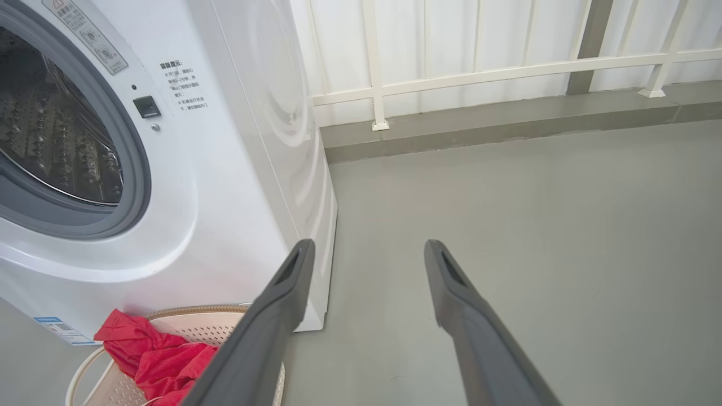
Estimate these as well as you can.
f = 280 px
farther from camera (the surface at x=453, y=158 vs the surface at x=404, y=365) ... The surface at x=453, y=158
the surface at x=453, y=158 to the surface at x=330, y=382 dist ... 93 cm
farther of the surface at x=602, y=96 and the surface at x=197, y=155 ... The surface at x=602, y=96
farther from lens, the surface at x=58, y=130 or the surface at x=330, y=382 ... The surface at x=58, y=130
the surface at x=567, y=136 range from camera ... 112 cm
distance the surface at x=197, y=155 to the surface at x=58, y=130 ... 57 cm
measured distance the surface at x=404, y=365 to the surface at x=602, y=96 ... 146 cm
